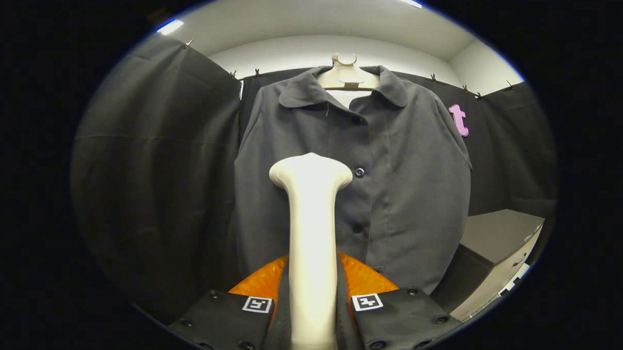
**Need the farther of pixel <196, 198> and the dark grey shirt seen at <391, 188> from the camera.**
Pixel <196, 198>

**Can you tell if pixel <403, 76> is closer to the camera than the cream garment steamer seen at <312, 240>? Write 1 for yes and 0 for no.**
0

**Check if pixel <282, 244> is closer to camera than pixel <353, 86>. Write 1 for yes and 0 for no.**
1

**What is the distance between the camera and pixel <370, 225>? No need to be exact.**
0.25 metres

**Camera distance of pixel <431, 234>? No need to be exact.**
0.22 metres

**How far off is pixel <245, 214> from whoever took this picture? No need to be exact.**
0.26 metres

**What is the distance between the cream garment steamer seen at <312, 240> and the dark grey shirt seen at <391, 188>, measured point to point? No need to be exact.**
0.20 metres

